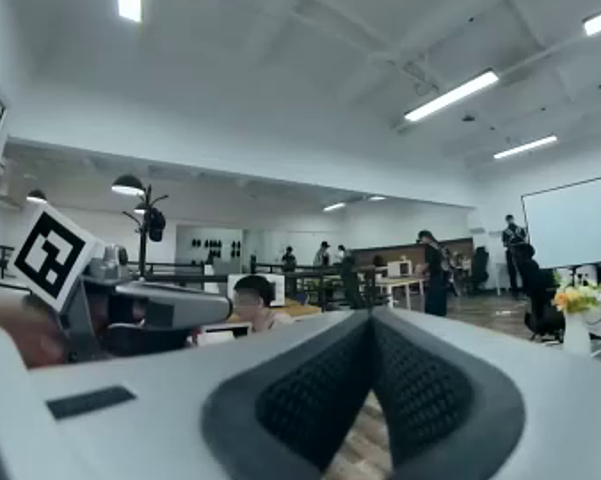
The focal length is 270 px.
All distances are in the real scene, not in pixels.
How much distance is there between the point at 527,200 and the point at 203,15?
4458mm

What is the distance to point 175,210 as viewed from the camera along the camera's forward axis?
5932mm

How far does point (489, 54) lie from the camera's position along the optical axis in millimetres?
2316

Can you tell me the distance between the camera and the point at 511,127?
12.528 feet

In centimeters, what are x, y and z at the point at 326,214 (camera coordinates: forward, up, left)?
(580.1, 54.5, -54.4)

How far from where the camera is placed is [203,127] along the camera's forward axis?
3.050 m

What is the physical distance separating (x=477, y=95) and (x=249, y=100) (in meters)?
3.426

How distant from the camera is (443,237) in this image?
592.8 centimetres

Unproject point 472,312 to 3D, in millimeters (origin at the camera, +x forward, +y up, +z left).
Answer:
(4199, -1430, -2940)

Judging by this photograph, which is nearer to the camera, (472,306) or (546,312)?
(546,312)

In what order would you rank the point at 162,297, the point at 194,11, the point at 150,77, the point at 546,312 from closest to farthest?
the point at 162,297, the point at 546,312, the point at 194,11, the point at 150,77

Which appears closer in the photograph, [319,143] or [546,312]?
[546,312]

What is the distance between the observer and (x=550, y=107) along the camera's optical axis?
2.952 m

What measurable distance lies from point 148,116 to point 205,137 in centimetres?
70.7

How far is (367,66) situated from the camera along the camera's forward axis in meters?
3.053

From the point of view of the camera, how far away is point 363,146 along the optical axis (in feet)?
13.064

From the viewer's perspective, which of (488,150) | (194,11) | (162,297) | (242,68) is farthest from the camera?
(488,150)

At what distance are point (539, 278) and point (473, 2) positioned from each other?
280.4 cm

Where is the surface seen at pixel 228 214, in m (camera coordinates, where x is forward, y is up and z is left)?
(5.978, 0.527, 1.577)

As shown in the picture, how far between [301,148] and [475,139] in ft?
12.605

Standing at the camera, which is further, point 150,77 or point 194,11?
point 150,77

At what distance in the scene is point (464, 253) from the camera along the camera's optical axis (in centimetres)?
561.3

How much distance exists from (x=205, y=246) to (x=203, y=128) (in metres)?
3.518
